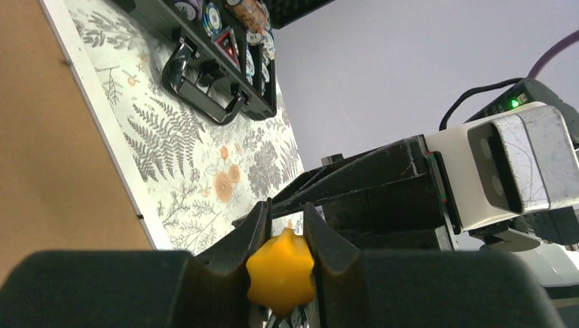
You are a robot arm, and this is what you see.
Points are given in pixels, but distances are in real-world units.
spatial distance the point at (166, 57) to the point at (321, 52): 46.8 cm
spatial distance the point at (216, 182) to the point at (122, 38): 20.9 cm
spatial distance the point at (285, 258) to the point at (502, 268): 5.0 cm
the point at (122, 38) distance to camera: 31.7 cm
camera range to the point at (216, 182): 42.5 cm
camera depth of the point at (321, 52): 75.0 cm
